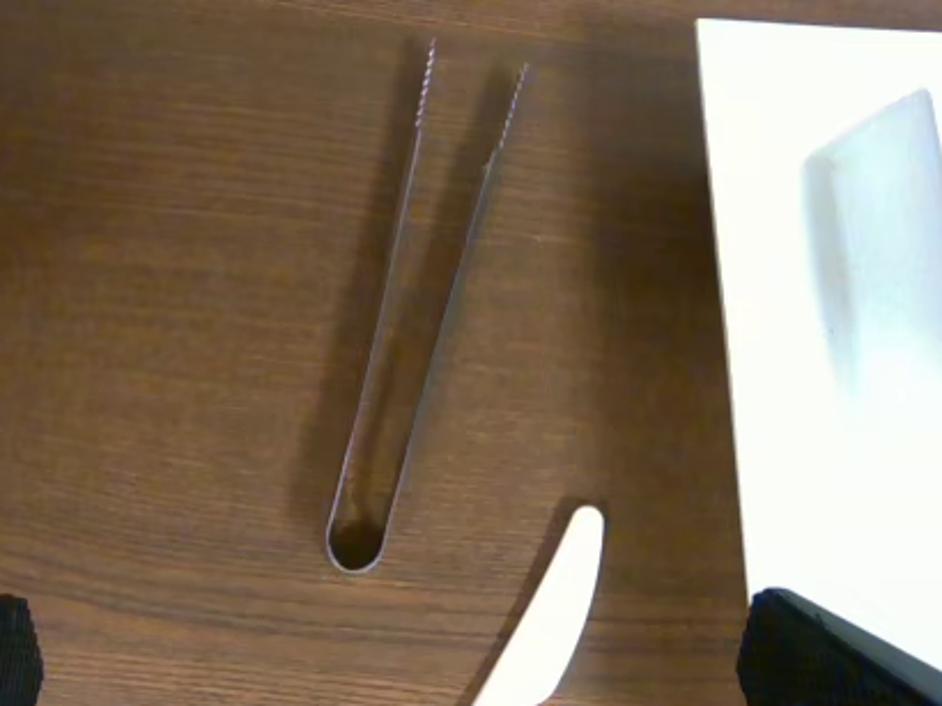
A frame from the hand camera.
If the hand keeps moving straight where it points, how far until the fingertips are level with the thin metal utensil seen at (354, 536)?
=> roughly 0.156 metres
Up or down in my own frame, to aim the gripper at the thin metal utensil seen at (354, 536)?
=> down
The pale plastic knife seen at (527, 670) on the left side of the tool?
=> no
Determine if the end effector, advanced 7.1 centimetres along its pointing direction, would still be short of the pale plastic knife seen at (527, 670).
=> yes
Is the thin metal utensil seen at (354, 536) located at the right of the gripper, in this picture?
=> no
